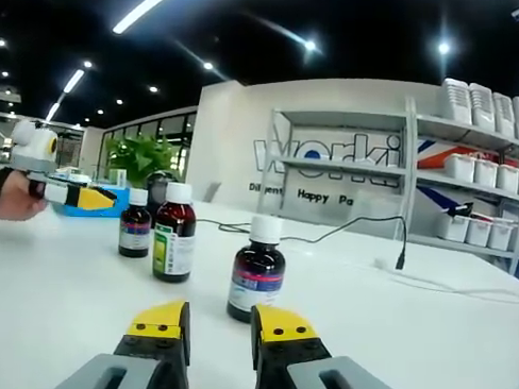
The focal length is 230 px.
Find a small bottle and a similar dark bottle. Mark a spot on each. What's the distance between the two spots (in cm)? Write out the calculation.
Small bottle: at (260, 264), depth ≈ 18.6 cm
Similar dark bottle: at (135, 219), depth ≈ 30.6 cm
Offset across the image ≈ 16.4 cm
Depth offset = 30.6 − 18.6 = 12.0 cm
Distance = √(offset across the image² + depth offset²) = √(16.4² + 12.0²) = 20.3 cm
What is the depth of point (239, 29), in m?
2.109
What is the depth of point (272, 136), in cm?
243.3
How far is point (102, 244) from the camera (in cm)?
33.4
